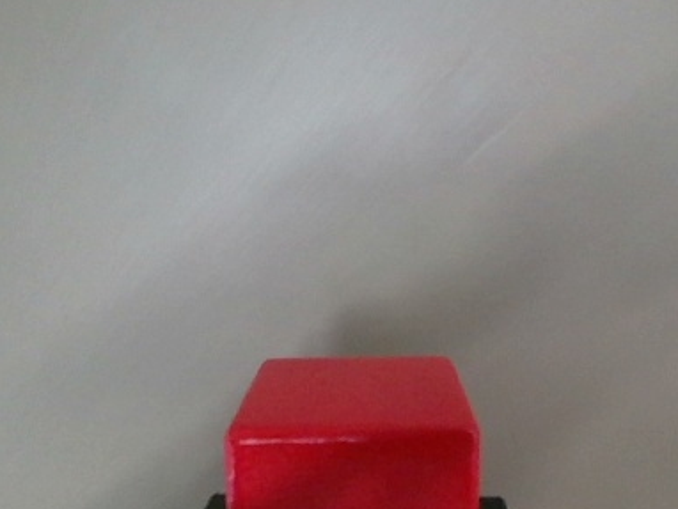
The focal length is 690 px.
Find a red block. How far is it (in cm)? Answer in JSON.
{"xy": [352, 454], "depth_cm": 13.5}
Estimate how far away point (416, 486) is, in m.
0.137
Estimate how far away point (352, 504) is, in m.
0.138
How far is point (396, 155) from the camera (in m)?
0.260
